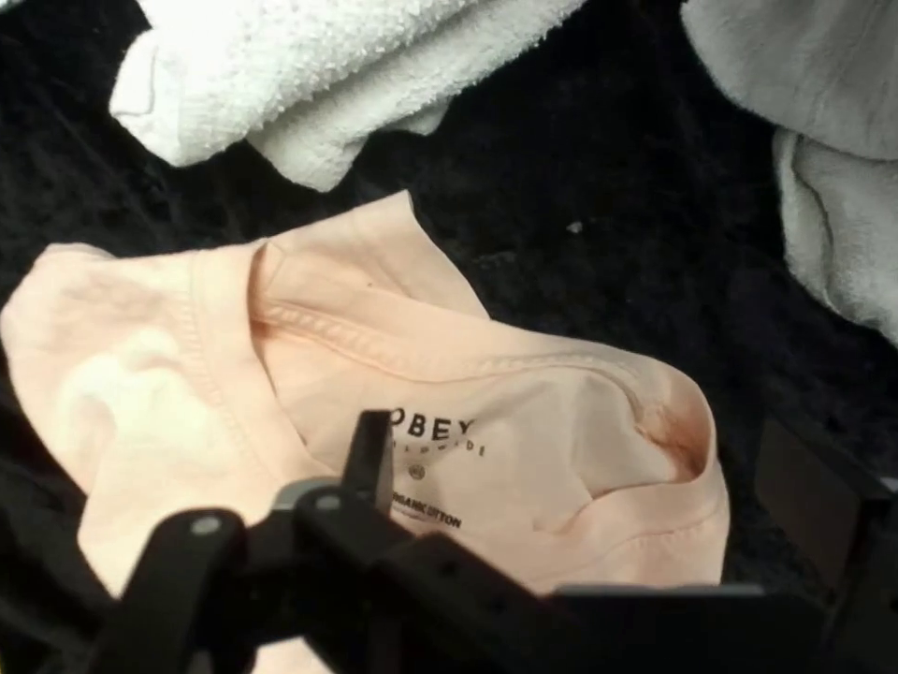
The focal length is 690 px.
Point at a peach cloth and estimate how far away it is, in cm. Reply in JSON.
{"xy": [203, 358], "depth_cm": 20.8}
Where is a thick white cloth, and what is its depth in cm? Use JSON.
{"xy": [294, 76], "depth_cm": 18.9}
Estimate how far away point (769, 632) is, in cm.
8.8
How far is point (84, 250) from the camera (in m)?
0.208
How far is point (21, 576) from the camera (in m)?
0.232
